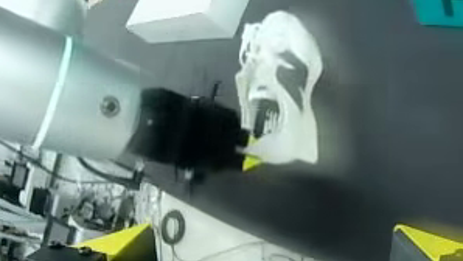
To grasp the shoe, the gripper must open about 4.6 inches.
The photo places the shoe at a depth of 18.4 inches.
